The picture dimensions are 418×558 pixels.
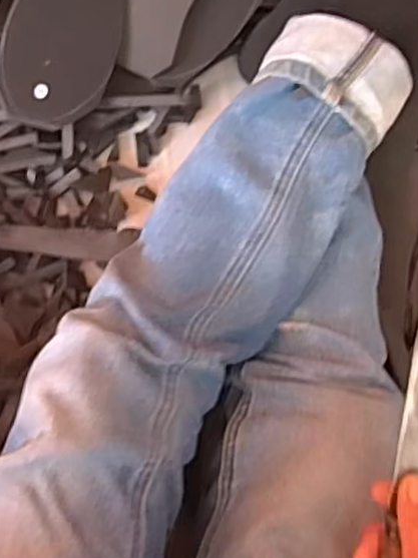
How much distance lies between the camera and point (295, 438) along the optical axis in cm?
43.5

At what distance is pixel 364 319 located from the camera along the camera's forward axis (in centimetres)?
51.3

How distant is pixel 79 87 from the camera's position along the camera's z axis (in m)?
0.558

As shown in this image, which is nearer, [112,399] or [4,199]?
[112,399]

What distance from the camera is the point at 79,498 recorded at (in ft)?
1.281

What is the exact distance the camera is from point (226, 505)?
17.81 inches

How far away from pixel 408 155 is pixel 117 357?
1.192 feet

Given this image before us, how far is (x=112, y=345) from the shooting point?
1.317ft

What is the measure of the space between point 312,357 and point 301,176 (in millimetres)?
129

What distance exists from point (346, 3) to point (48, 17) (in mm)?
249

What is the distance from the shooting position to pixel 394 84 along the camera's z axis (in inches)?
20.80

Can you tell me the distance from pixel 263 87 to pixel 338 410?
9.51 inches

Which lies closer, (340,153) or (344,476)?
(344,476)

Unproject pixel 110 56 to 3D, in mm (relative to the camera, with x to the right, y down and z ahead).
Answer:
(-87, -198, 563)

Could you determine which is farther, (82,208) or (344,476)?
(82,208)

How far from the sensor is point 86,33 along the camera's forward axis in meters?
0.554

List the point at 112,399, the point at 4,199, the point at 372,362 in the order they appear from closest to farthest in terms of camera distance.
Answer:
the point at 112,399, the point at 372,362, the point at 4,199

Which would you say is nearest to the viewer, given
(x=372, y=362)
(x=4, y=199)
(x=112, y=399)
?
(x=112, y=399)

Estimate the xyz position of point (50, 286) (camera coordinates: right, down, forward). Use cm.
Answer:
(-14.2, 0.5, 58.4)

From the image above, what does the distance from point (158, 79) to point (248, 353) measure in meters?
0.271

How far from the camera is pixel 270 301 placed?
1.548 feet

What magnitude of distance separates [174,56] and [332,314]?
27.3 cm

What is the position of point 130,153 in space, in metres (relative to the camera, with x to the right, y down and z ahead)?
(-0.076, -0.122, 0.623)
